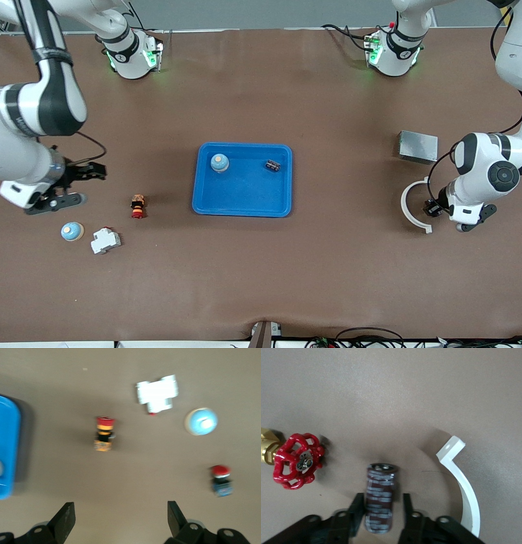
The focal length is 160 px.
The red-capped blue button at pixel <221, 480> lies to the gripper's right.
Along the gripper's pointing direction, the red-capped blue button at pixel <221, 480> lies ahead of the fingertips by 0.231 m.
